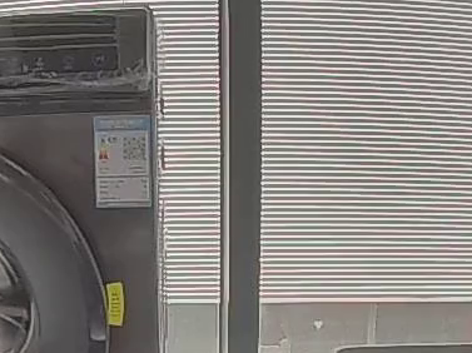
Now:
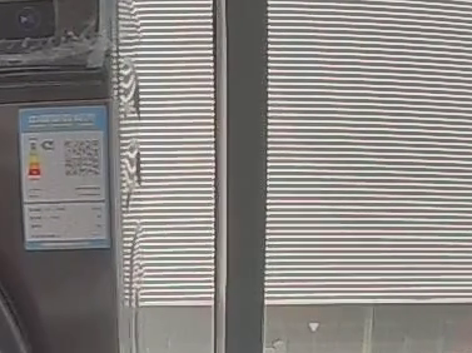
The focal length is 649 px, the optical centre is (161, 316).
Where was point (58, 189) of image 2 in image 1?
[118, 168]
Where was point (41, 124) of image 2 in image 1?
[108, 126]
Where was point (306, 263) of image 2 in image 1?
[295, 240]
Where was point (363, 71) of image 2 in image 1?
[341, 84]
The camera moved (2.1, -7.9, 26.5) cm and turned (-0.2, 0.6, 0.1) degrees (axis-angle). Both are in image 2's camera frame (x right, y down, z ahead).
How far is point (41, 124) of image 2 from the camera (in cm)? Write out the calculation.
Same point in image 1: (108, 126)
Lens distortion: too large to triangulate
Depth by eye ≈ 47.1 cm
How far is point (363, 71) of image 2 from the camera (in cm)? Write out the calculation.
Same point in image 1: (341, 84)
Lens distortion: too large to triangulate
Depth by eye ≈ 107.3 cm
